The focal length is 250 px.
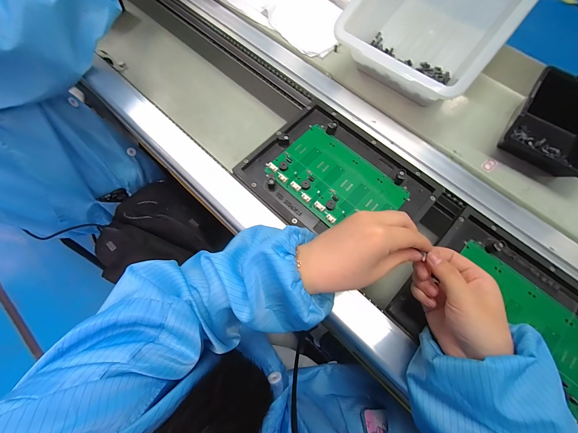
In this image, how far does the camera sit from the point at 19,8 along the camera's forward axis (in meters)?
0.34

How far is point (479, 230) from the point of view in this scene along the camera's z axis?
345 mm

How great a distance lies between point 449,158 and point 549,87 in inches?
9.55

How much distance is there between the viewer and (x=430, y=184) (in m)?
0.36

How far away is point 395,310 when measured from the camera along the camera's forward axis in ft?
0.99

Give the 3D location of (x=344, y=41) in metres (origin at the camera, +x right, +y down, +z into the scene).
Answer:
(0.079, -0.251, 0.361)

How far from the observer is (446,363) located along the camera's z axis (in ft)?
0.70

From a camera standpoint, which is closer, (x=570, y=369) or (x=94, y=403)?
(x=94, y=403)

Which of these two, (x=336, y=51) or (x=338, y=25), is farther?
(x=336, y=51)

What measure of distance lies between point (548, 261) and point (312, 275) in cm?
33.1

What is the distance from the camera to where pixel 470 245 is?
340 mm

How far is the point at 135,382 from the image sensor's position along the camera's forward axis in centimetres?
20.3

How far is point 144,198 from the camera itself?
611 mm

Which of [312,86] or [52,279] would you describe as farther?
[52,279]

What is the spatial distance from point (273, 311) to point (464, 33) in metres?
0.51

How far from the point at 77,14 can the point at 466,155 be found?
63.0 cm

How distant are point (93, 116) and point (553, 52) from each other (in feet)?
3.06

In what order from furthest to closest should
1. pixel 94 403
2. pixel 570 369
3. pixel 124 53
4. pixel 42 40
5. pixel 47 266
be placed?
pixel 47 266 → pixel 124 53 → pixel 42 40 → pixel 570 369 → pixel 94 403

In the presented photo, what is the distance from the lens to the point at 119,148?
1.971ft

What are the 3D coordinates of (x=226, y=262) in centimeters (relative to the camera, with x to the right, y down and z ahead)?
(-6.3, 4.6, 25.2)

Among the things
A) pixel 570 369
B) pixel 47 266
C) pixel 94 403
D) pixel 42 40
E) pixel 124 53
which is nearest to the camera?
pixel 94 403

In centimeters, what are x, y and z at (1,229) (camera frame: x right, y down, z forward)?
(-135.6, 6.1, 118.8)

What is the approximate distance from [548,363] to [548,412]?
0.119 feet
